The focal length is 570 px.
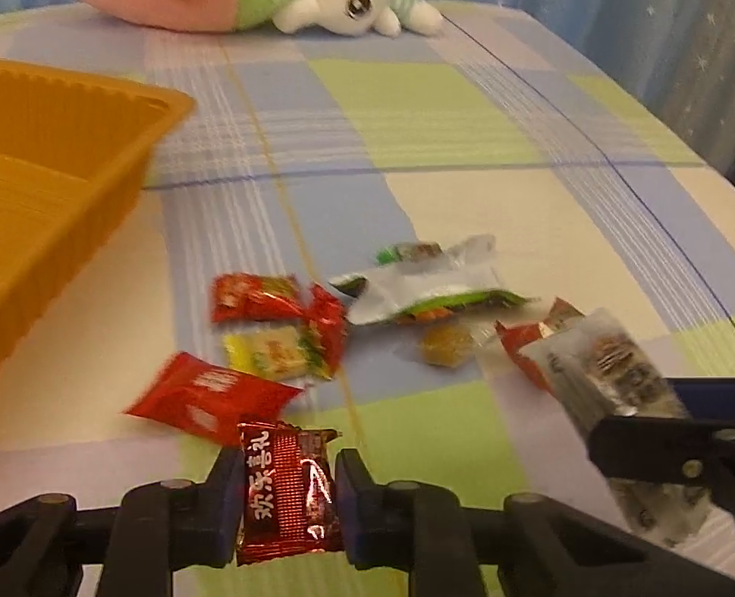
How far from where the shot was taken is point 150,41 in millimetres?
492

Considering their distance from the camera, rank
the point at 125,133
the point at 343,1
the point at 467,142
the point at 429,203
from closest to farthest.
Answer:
1. the point at 125,133
2. the point at 429,203
3. the point at 467,142
4. the point at 343,1

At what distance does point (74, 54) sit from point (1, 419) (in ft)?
1.317

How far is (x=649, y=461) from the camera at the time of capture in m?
0.151

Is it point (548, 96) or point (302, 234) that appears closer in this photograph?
point (302, 234)

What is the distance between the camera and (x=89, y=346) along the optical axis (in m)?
0.250

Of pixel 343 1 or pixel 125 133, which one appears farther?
pixel 343 1

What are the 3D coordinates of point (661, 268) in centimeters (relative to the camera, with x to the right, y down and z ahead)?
(21.6, -2.3, 37.3)

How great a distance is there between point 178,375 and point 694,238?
0.406m

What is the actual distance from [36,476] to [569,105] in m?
0.551

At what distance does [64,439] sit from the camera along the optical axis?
214 millimetres

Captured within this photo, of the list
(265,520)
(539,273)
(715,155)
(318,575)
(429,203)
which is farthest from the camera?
(715,155)

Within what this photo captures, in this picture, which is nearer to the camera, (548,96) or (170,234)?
(170,234)

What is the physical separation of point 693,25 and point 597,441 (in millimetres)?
1252

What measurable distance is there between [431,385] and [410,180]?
0.167 m

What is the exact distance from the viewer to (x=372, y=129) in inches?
16.65

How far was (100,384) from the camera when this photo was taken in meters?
0.237

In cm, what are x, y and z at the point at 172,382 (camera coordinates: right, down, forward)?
(-8.0, 3.5, 22.2)

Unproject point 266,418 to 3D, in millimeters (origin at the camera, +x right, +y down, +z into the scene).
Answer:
(-40, 48, 219)

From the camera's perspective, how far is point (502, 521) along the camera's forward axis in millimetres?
93

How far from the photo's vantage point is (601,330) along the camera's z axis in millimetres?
192

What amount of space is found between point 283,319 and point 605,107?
46.0 cm

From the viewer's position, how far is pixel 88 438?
21.8 centimetres
